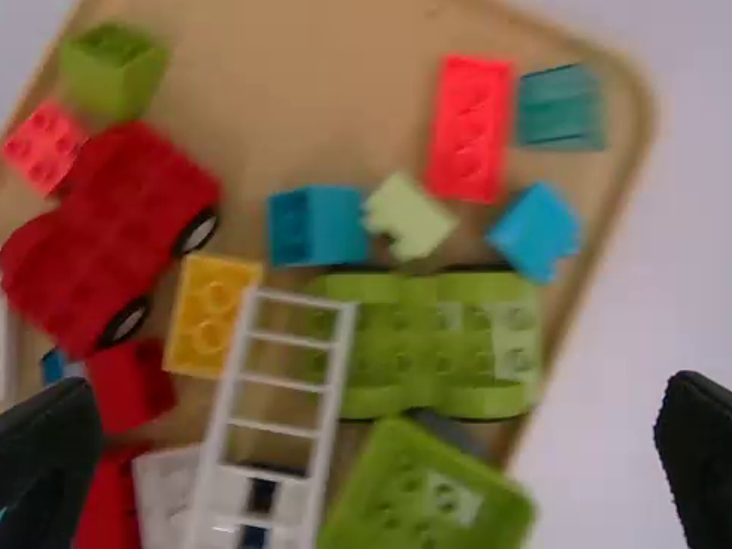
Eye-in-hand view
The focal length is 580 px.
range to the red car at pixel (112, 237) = 24.1 cm
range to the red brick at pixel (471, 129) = 25.2 cm
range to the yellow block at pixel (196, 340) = 23.5 cm
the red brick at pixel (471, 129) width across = 3.3 cm
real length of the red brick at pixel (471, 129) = 6.5 cm
